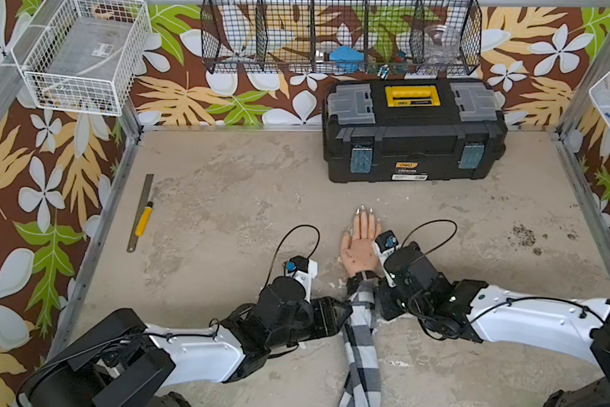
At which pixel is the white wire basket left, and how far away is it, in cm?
(75, 52), 86.9 cm
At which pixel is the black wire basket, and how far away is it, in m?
(314, 23), 0.993 m
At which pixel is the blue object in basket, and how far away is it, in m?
(343, 56), 0.961 m
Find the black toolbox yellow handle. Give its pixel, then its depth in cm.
(373, 129), 98.5 cm
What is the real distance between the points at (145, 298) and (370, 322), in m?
0.461
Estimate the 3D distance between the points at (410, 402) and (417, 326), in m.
0.143
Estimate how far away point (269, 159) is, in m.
1.177
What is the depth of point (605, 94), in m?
1.089
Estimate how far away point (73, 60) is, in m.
0.864
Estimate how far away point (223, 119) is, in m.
1.267
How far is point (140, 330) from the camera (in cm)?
49.9
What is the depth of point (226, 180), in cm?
112.6
